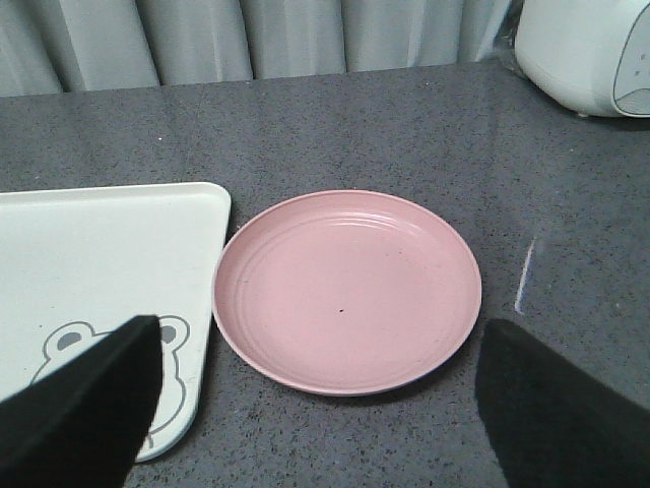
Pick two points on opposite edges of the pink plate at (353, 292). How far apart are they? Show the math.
Physical size ≈ 19.0 cm
Edge pixels: (213, 292), (480, 292)
Size in the image = 480 − 213 = 267 px
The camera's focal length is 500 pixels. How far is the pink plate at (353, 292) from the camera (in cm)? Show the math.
Depth = focal length × physical size ÷ size in the image = 500 × 19.0 ÷ 267 = 35.6 cm
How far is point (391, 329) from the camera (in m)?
0.36
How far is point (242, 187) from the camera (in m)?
0.51
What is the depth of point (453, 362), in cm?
34.4
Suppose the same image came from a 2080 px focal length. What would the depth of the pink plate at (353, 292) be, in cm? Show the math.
Depth = focal length × physical size ÷ size in the image = 2080 × 19.0 ÷ 267 = 148.0 cm
